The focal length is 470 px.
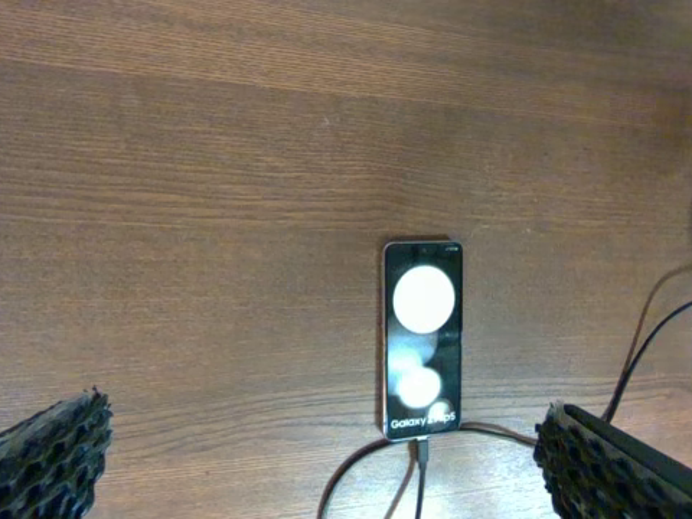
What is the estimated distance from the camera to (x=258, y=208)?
349mm

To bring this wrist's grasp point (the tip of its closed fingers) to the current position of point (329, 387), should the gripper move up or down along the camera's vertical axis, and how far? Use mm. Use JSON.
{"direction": "down", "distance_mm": 68}

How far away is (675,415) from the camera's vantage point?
19.62 inches

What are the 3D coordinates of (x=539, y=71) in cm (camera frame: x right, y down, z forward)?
(17.1, -16.7, 41.7)

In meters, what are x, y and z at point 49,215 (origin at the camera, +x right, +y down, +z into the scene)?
(-0.198, -0.029, 0.306)

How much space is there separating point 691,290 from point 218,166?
489mm

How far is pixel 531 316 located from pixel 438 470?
0.528ft

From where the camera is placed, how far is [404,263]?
1.245 ft

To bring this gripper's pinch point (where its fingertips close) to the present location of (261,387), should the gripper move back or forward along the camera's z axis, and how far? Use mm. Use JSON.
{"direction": "forward", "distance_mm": 263}

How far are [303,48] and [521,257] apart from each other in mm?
256

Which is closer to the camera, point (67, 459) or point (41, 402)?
point (67, 459)

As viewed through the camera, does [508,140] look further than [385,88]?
Yes

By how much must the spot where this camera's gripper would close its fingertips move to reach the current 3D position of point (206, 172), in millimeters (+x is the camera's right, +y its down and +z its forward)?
(-97, -97, 240)

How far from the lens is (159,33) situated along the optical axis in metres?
0.32

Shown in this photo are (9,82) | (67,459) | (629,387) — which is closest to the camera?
(67,459)

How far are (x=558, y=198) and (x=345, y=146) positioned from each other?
208mm

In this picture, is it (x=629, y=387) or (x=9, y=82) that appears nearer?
(x=9, y=82)

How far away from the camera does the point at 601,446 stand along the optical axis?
81mm

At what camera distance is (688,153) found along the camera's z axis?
1.570ft

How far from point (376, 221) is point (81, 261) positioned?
21.8 centimetres

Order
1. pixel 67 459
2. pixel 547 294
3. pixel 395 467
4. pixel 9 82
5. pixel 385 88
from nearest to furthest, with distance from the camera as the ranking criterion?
1. pixel 67 459
2. pixel 9 82
3. pixel 385 88
4. pixel 395 467
5. pixel 547 294

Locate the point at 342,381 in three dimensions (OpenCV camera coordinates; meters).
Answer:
(-0.003, 0.098, 0.379)

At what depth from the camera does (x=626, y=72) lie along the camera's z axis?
0.45 meters

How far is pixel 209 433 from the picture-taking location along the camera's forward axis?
348 mm

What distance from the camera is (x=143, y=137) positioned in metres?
0.32

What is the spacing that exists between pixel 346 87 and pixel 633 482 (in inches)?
13.32

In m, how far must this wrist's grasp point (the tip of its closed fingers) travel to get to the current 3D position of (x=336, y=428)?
0.30
